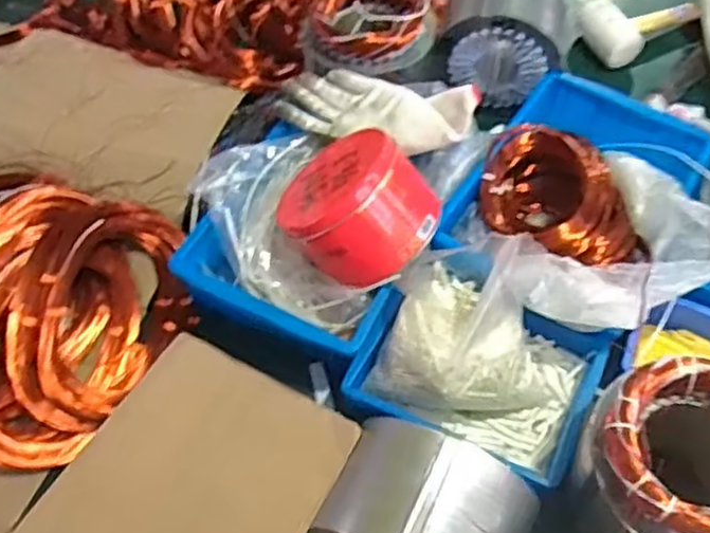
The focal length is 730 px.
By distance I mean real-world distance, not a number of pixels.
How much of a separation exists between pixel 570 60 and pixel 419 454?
656mm

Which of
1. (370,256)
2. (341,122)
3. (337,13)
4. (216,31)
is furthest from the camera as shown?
(216,31)

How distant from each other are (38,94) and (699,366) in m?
0.77

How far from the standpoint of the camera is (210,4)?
95.2 cm

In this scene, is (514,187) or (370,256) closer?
(370,256)

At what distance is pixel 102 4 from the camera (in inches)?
39.24

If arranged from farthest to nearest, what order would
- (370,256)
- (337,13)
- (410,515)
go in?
(337,13)
(370,256)
(410,515)

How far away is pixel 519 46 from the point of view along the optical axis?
31.83 inches

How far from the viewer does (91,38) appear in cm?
96.5

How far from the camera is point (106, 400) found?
2.400 ft

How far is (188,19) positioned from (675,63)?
2.106 feet

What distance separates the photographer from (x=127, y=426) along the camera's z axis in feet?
2.10

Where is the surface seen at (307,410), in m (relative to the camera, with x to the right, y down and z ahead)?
(-0.038, 0.119, 0.615)

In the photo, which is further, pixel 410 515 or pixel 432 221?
pixel 432 221

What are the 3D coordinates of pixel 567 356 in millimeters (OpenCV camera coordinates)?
(201, 85, 676)

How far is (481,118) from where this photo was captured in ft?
2.92

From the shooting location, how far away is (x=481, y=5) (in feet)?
2.63

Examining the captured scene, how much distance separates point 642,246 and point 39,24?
2.602ft

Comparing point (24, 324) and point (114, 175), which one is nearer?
point (24, 324)

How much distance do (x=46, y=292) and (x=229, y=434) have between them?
9.20 inches

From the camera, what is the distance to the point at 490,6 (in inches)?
31.65

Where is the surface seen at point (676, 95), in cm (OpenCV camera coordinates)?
(41.9, -22.2, 91.0)

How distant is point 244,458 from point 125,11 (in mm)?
650
